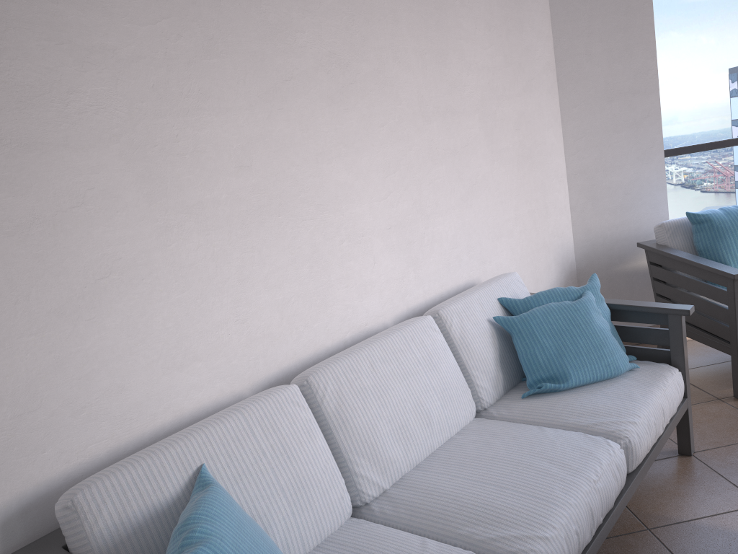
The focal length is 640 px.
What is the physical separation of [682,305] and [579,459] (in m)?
0.96

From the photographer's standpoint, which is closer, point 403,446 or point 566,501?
point 566,501

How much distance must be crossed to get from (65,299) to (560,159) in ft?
9.31

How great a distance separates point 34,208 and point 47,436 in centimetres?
50

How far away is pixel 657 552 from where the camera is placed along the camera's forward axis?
1.98 m

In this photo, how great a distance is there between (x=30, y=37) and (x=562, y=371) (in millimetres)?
1868

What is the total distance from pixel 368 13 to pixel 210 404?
1454 millimetres

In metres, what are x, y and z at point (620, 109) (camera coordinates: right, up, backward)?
(1.41, 0.94, -3.60)

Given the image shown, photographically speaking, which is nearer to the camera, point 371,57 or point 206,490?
point 206,490

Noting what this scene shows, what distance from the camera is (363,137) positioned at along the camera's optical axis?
2244mm

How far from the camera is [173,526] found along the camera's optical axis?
1348mm

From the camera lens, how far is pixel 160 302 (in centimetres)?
162

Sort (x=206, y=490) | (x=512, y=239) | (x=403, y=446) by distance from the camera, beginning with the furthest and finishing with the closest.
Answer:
(x=512, y=239) → (x=403, y=446) → (x=206, y=490)

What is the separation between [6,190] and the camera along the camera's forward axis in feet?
4.41

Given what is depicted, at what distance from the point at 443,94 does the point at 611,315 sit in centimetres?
114

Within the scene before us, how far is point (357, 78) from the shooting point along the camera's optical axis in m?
2.22

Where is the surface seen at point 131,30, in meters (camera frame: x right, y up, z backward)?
(-0.58, 0.60, -1.57)

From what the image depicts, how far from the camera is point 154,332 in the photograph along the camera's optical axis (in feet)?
5.27

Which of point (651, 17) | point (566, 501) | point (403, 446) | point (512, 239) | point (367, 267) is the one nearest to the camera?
point (566, 501)

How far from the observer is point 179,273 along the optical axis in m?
1.66

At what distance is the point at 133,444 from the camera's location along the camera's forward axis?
156 centimetres

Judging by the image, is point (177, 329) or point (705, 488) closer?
point (177, 329)

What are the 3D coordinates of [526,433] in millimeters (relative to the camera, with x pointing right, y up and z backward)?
(491, -489, -1992)
